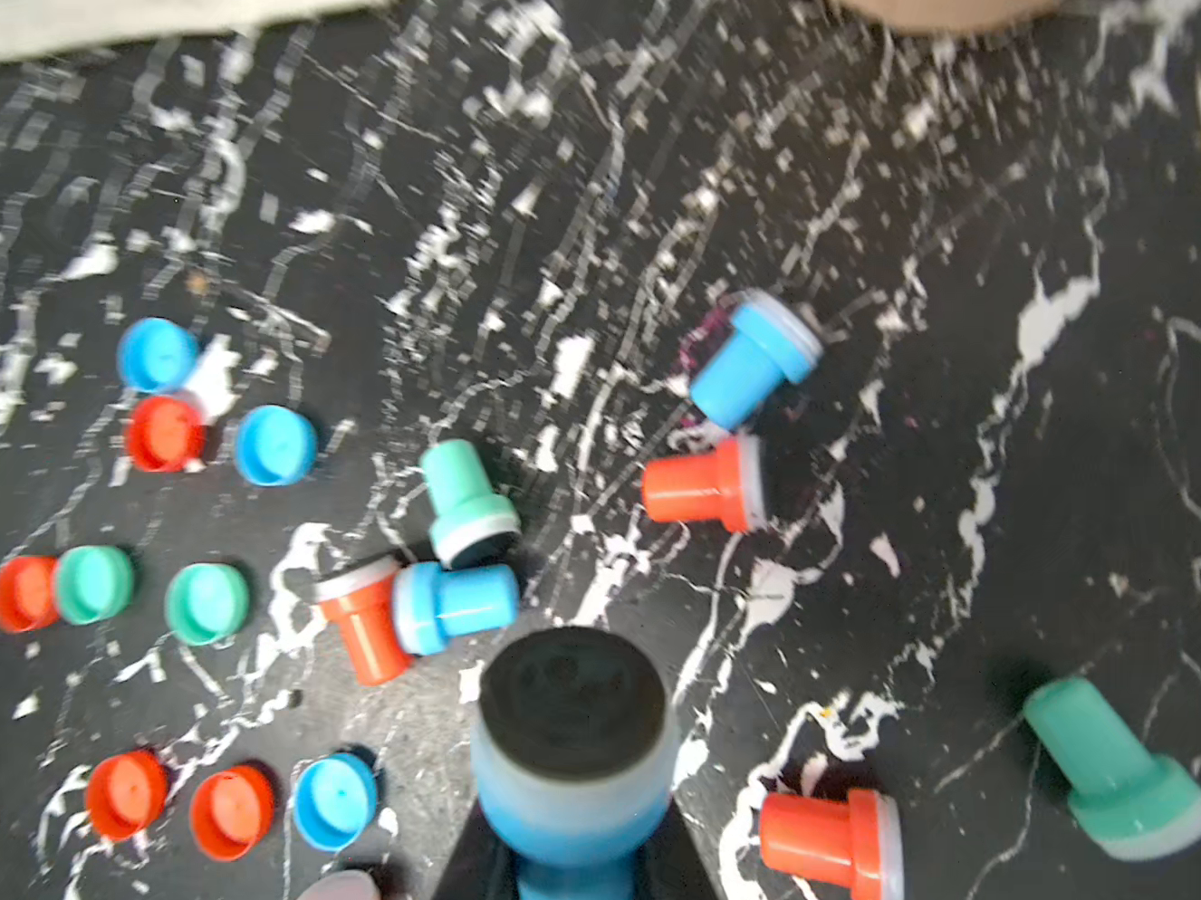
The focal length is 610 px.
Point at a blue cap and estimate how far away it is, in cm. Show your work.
Position in the image: (158, 349)
Edges: (119, 347), (194, 366)
Span in pixels = √((194 − 119)² + (366 − 347)²) = 77 px
Real span ≈ 3.0 cm
Distance from the camera = focal length × real span / span in pixels = 610 × 3.0 / 77 = 23.8 cm
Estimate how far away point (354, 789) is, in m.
0.20
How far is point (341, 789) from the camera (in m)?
0.20
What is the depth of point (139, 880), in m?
0.22
